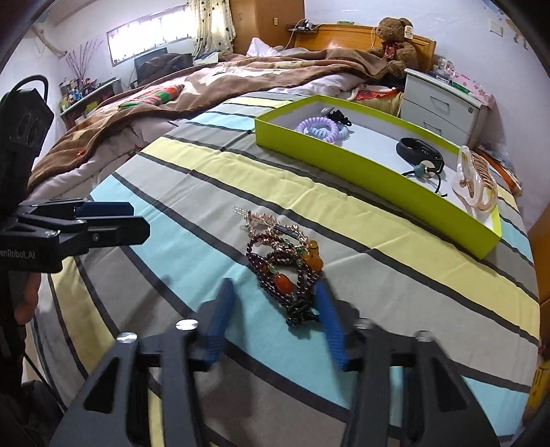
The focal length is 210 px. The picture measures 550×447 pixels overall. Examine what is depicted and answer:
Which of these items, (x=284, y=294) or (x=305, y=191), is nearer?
(x=284, y=294)

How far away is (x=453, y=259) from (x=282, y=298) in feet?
0.476

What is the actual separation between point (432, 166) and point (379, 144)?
80 millimetres

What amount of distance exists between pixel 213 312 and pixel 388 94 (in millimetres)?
1145

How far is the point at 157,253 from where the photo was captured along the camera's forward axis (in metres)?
0.149

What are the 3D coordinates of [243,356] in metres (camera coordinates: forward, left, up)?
(0.103, 0.017, -0.070)

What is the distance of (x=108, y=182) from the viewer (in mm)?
228

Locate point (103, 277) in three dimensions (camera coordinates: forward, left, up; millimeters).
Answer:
(134, 145, -40)

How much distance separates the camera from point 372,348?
0.061 metres

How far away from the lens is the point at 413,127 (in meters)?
0.218

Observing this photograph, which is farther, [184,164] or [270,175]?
[184,164]

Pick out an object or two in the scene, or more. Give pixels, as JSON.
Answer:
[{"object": "wooden headboard", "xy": [344, 36]}, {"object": "brown blanket", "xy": [206, 83]}, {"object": "brown teddy bear", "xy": [395, 41]}]

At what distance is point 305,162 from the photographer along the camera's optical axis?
21.0cm

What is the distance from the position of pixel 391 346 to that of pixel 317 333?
5.2cm

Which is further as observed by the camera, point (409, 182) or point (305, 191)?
point (305, 191)

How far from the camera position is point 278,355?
0.103m

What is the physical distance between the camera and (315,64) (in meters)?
0.841

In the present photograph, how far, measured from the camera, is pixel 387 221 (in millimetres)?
156
